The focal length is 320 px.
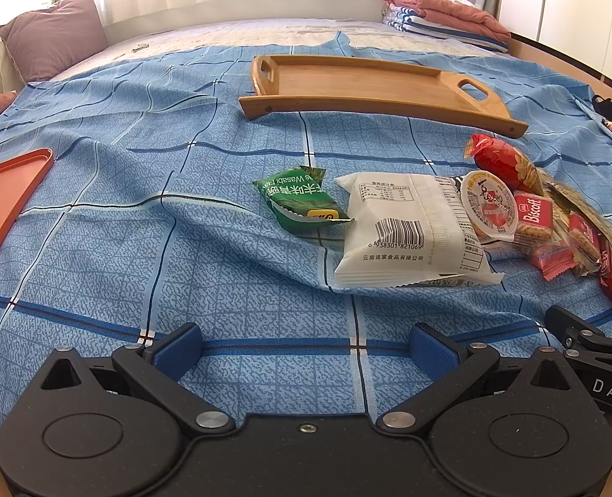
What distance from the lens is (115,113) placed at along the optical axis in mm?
365

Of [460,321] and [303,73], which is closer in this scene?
[460,321]

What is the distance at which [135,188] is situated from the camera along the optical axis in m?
0.211

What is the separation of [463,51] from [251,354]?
4.080 ft

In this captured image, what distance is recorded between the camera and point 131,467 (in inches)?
1.59

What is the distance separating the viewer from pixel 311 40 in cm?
79.2

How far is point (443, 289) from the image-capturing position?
6.02 inches

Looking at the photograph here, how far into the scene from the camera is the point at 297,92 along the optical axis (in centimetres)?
38.0

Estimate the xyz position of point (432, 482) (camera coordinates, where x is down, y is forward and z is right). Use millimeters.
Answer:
(40, 41, 22)

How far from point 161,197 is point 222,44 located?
0.787m

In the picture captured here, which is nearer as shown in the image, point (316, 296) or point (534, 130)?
point (316, 296)

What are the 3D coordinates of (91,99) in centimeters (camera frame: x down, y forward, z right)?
(-27.8, 44.4, -39.9)

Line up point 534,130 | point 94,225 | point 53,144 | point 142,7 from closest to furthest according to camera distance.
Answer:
point 94,225 < point 53,144 < point 534,130 < point 142,7

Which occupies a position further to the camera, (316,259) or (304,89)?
(304,89)

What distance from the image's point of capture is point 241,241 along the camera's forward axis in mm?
171

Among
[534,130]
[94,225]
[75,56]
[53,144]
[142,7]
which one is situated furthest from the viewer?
[142,7]

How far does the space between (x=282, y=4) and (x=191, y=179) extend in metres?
1.577

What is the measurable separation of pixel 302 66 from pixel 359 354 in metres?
0.498

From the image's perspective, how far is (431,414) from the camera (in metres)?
0.060

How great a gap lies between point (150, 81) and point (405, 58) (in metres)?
0.548

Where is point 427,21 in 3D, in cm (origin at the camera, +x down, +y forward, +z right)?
(-98.4, 104.9, 52.4)

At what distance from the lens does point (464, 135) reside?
301 mm

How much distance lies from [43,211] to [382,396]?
0.958 ft
